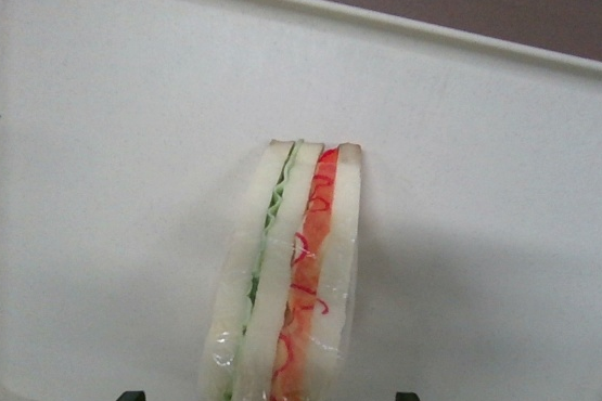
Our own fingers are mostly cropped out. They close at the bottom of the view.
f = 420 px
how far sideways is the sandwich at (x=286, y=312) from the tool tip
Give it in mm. right: 6
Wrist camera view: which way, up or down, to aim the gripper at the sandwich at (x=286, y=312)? up
